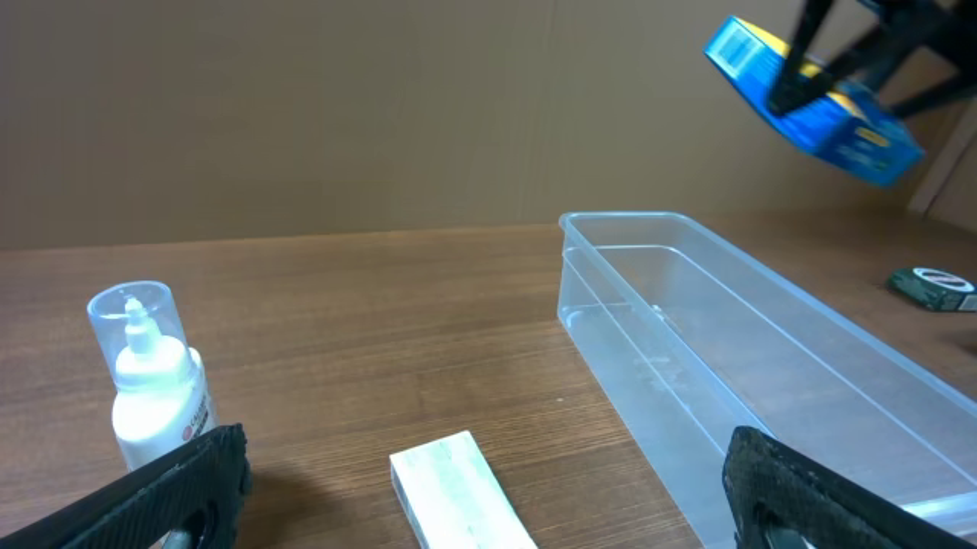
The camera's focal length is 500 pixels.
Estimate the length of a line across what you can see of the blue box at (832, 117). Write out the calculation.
True span: about 13.7 cm
Endpoints: (706, 46), (913, 163)
Span in the image = sqrt((913 - 706)^2 + (163 - 46)^2) = 238 px
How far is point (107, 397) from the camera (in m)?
0.336
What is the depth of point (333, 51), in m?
0.495
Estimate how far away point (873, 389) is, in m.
0.299
